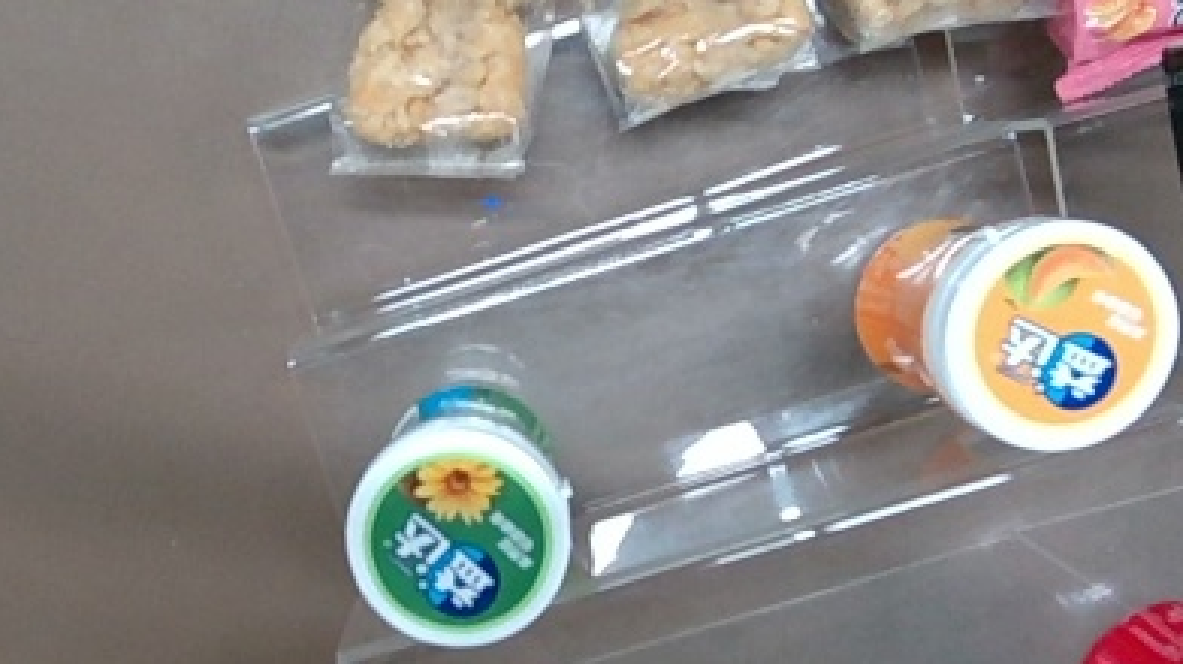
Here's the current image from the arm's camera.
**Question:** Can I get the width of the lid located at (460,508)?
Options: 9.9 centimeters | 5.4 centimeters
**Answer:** 5.4 centimeters

